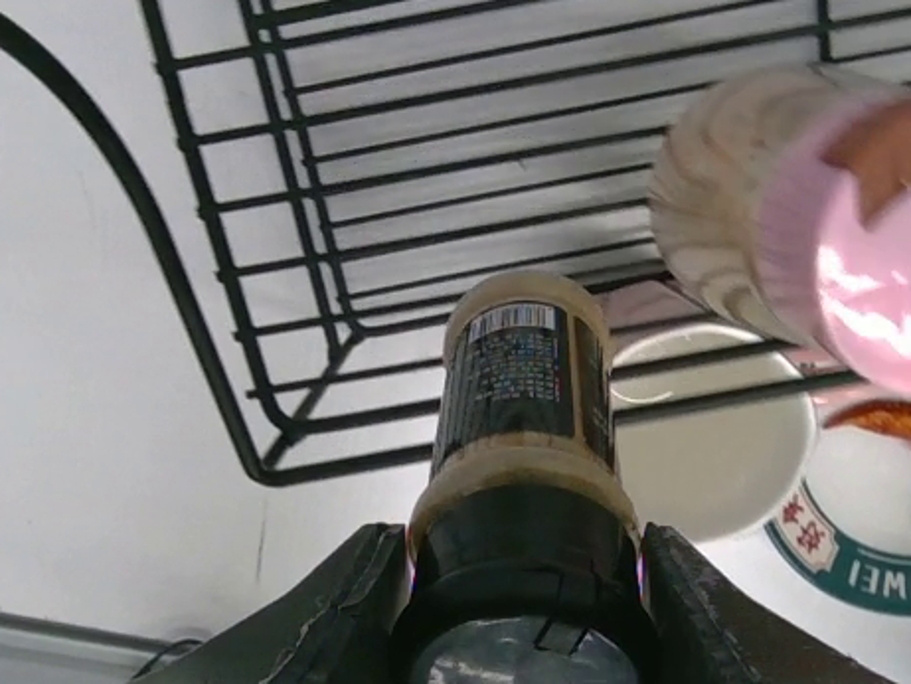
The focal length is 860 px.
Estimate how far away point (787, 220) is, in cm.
14.0
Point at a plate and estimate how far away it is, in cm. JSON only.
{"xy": [850, 528], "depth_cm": 42.2}
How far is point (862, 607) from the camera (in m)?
0.42
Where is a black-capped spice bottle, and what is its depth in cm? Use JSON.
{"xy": [524, 629], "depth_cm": 12.0}
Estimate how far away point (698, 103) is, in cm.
21.7
